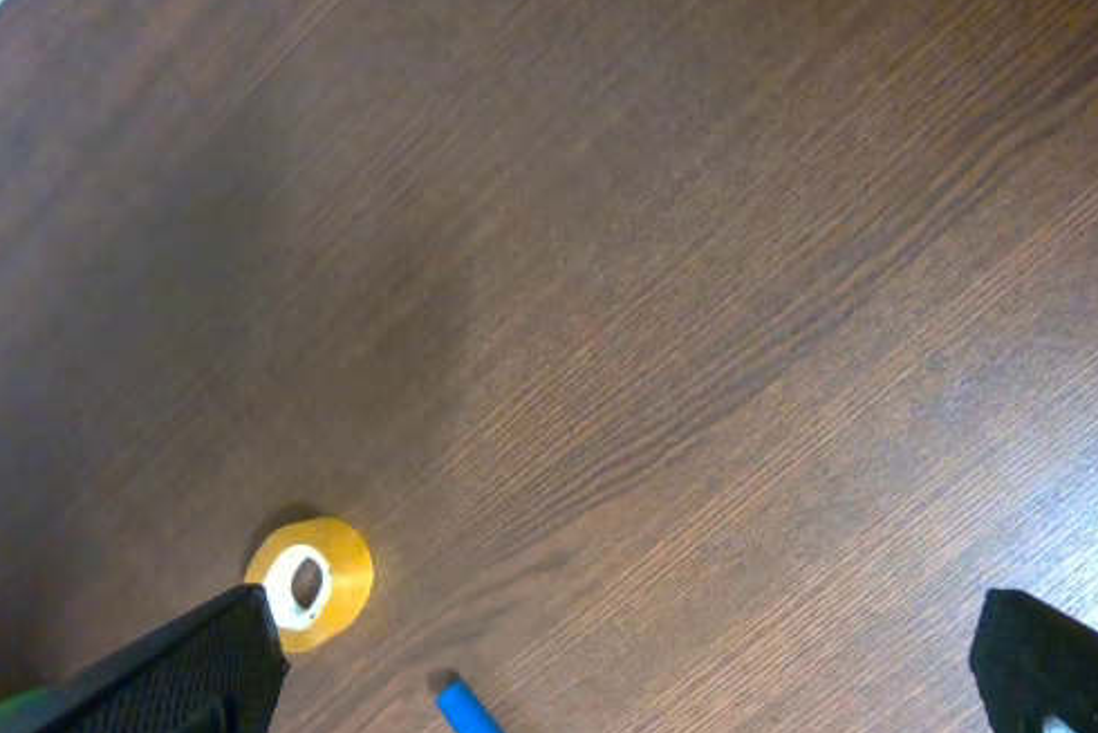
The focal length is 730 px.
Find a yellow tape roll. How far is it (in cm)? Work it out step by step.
Location: (321, 539)
Endpoints: (287, 528), (341, 628)
Size in pixels = √((341 - 287)² + (628 - 528)²) = 114 px
True size ≈ 5.1 cm
Depth = focal length · true size / size in pixels = 730 · 5.1 / 114 = 32.7 cm
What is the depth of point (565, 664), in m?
0.314
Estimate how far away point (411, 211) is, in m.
0.340
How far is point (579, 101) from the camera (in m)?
0.328
